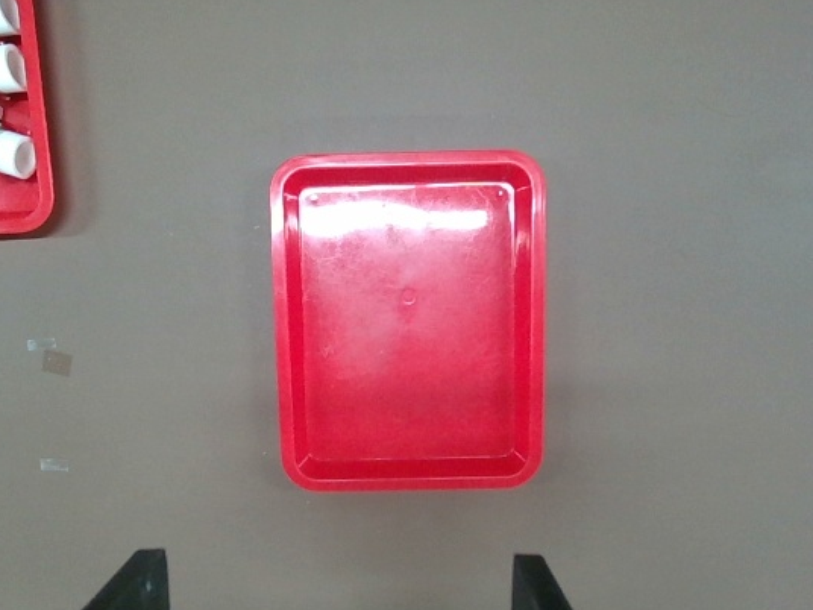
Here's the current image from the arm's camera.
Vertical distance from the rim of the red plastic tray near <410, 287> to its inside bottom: 1.2 inches
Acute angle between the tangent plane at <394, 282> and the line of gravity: 90 degrees
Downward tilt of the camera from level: 87 degrees
